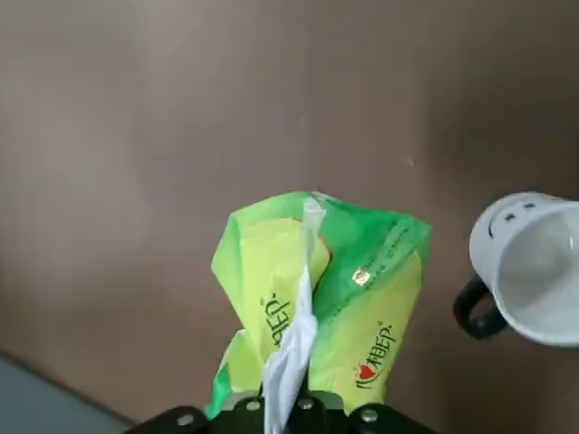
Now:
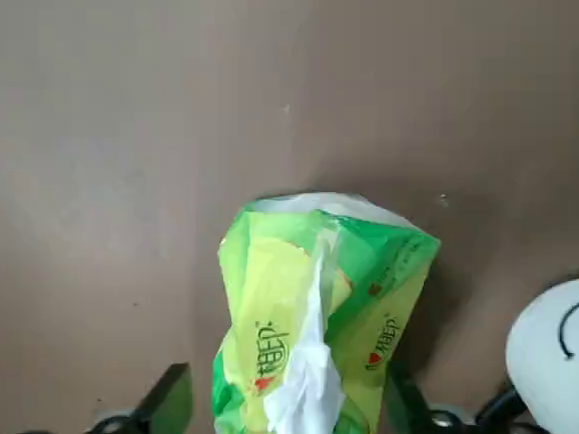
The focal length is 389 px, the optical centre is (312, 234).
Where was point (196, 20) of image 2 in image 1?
[238, 75]
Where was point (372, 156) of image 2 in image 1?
[359, 140]
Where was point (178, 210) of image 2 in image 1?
[241, 195]
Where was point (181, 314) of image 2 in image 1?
hidden
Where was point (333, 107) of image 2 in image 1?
[330, 113]
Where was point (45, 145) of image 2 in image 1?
[153, 168]
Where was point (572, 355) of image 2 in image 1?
[492, 235]
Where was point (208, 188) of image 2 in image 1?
[259, 178]
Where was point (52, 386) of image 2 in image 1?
[170, 331]
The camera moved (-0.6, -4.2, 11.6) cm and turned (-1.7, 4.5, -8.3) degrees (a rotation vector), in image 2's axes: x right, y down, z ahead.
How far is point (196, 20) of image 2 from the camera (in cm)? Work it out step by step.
Match in image 1: (238, 75)
Lens distortion: small
With the camera's turn undone = (238, 75) rotated by (1.7, -4.5, 8.3) degrees = (230, 47)
Parallax in x = 230 - 196 = 34 px
Pixels from centre = 230 - 312 = -82 px
Depth = (focal length × move right - pixels from centre × move ahead) / parallax = (389 × (-0.6) - (-82) × 11.6) / 34 = (-233.4 - (-951.2)) / 34 = 717.8 / 34 = 21.1 cm
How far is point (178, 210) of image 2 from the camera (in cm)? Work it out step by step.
Match in image 1: (241, 195)
Lens distortion: small
With the camera's turn undone = (241, 195) rotated by (1.7, -4.5, 8.3) degrees = (216, 170)
Parallax in y = 170 - 210 = -40 px
Pixels from centre = 170 - 234 = -64 px
Depth = (focal length × move down - pixels from centre × move ahead) / parallax = (389 × (-4.2) - (-64) × 11.6) / (-40) = (-1633.8 - (-742.4)) / (-40) = -891.4 / (-40) = 22.3 cm
